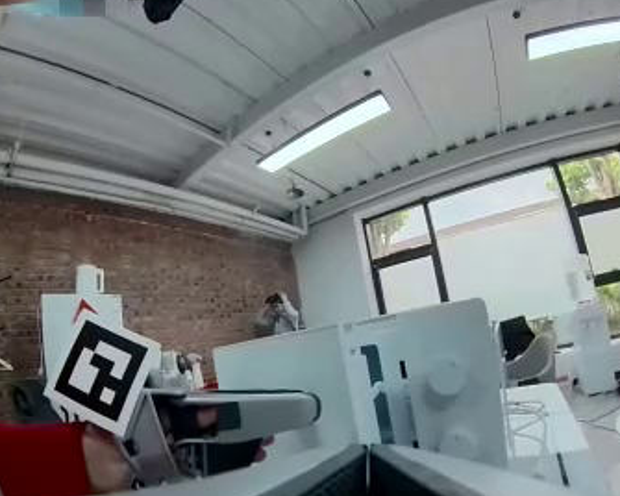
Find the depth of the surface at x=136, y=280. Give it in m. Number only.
2.4
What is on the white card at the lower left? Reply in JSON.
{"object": "black and white square fiducial marker"}
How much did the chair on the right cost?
Can't tell from the photo.
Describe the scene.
This is a tilted, wide-angle view of an office-like room with a white beamed ceiling and long ceiling lights. A brick wall is on the left and large dark-framed windows are on the right, with white partitions and desks below. A red sleeve and a printed marker card are visible at the lower left.
